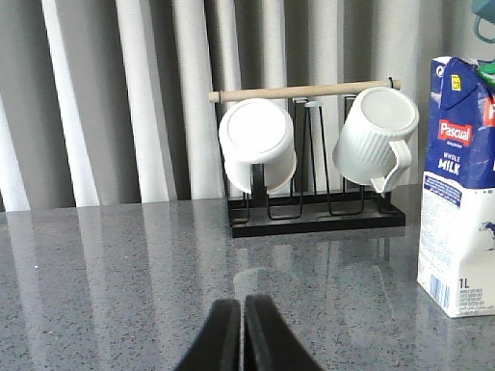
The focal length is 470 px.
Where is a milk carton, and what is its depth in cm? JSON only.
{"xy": [487, 178], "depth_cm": 34.6}
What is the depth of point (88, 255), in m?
0.569
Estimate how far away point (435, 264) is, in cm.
40.9
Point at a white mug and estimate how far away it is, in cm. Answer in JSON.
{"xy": [372, 154], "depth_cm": 55.1}
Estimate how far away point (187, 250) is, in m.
0.564
